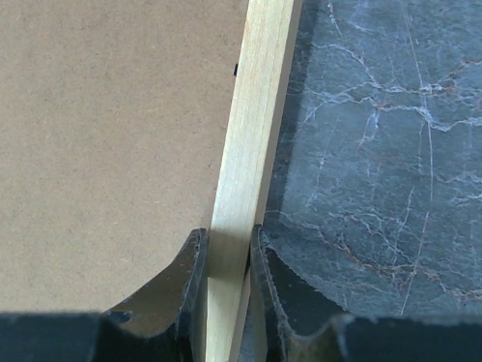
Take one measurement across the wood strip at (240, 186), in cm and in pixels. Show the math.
Actual span: about 1.7 cm
Endpoints: (218, 183), (267, 191)
Span in the image = sqrt((267 - 218)^2 + (191 - 183)^2) = 50 px
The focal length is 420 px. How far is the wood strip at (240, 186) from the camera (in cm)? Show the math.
Distance from the camera = focal length * actual span / span in the image = 420 * 1.7 / 50 = 14.3 cm
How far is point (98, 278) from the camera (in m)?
0.171
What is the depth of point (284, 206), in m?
0.153
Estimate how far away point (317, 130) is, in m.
0.149
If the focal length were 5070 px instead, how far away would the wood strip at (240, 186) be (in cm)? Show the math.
Distance from the camera = focal length * actual span / span in the image = 5070 * 1.7 / 50 = 172.4 cm
